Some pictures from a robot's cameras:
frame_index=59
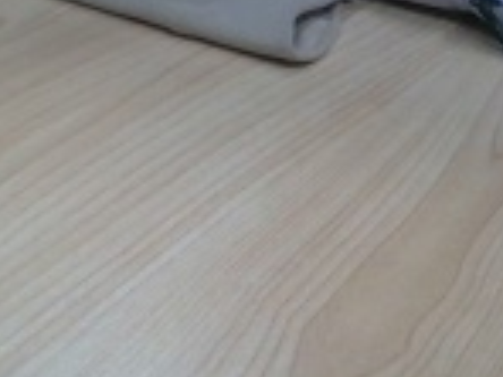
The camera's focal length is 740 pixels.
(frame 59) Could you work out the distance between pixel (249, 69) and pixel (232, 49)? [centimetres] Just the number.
2.1
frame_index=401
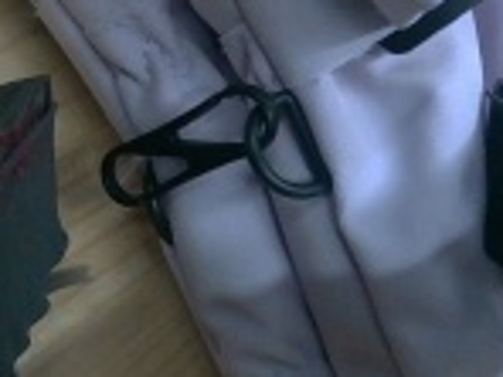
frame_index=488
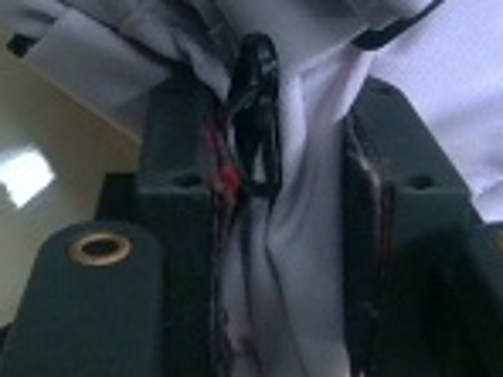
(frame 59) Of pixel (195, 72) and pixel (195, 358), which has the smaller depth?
pixel (195, 358)
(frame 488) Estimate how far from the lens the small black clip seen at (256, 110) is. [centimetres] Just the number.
9.1
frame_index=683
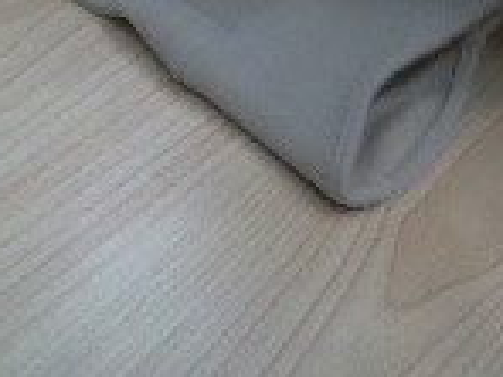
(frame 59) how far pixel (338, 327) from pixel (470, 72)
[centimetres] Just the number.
16.1
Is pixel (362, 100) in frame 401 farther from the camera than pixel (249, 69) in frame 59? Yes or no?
no
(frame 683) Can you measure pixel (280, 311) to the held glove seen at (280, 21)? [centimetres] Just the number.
8.2
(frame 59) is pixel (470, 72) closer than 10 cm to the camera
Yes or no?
no
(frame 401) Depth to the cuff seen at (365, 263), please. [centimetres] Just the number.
9.0
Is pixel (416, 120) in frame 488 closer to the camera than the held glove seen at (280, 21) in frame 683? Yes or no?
yes
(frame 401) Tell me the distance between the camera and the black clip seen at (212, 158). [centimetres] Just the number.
9.1
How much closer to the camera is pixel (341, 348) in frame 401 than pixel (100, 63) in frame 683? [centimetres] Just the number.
10.6
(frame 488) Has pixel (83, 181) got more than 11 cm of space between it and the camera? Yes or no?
yes
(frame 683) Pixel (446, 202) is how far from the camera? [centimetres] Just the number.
17.8
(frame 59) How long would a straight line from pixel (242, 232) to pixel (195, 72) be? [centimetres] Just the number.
10.3
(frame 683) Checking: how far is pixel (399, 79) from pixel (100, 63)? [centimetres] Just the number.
8.2
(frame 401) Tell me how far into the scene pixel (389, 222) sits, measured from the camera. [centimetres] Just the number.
9.1
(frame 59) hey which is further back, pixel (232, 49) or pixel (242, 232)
pixel (232, 49)
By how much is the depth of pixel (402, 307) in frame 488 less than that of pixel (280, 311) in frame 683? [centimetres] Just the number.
7.0
